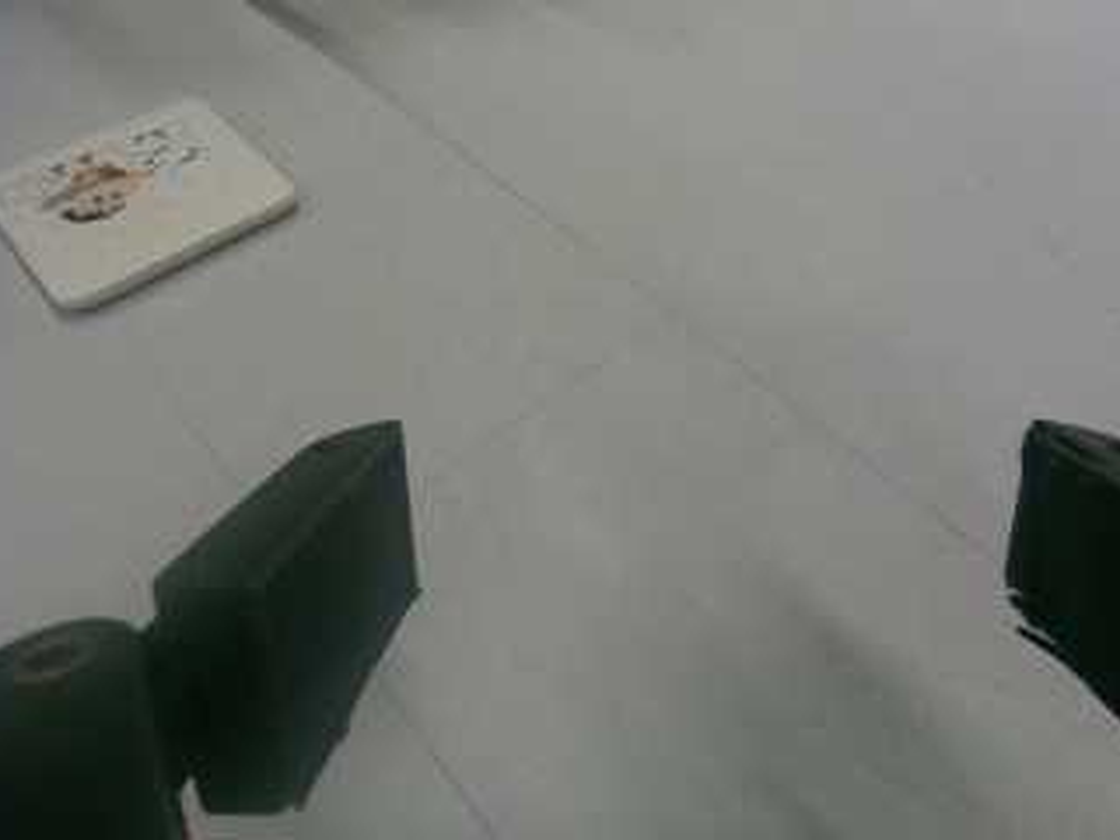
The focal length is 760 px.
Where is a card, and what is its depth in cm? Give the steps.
Pixel: (138, 197)
Edge pixels: (19, 254), (247, 140)
Size in pixels = √((247 - 19)² + (254 - 140)²) = 255 px
Real size ≈ 5.8 cm
Depth = focal length · real size / size in pixels = 760 · 5.8 / 255 = 17.3 cm
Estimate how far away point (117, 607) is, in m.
0.13
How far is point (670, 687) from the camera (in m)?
0.12
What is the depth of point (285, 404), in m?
0.15
